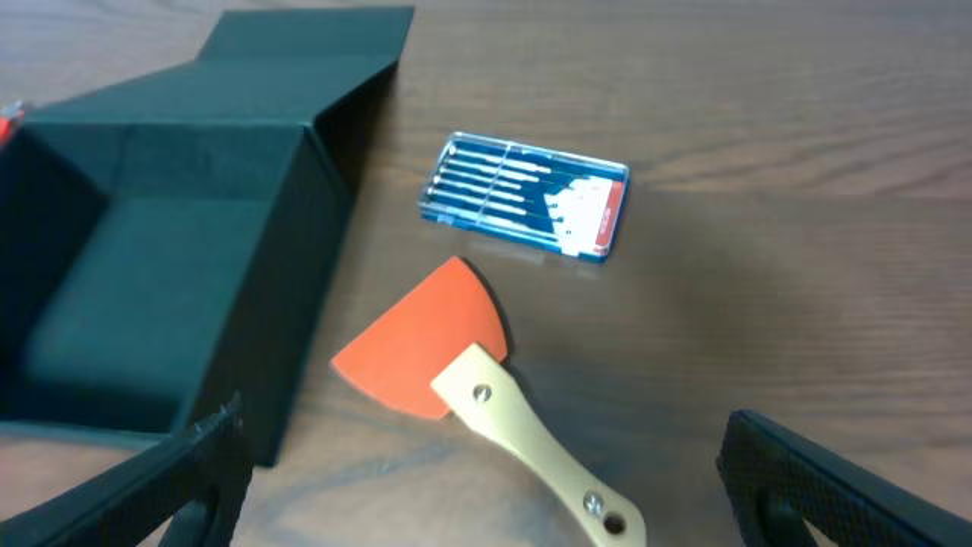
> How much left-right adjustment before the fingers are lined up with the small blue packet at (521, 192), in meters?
0.025 m right
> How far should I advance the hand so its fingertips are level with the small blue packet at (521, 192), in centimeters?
25.5 cm
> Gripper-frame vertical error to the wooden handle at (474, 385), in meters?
0.095 m down
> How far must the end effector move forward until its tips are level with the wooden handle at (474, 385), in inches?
5.7 in
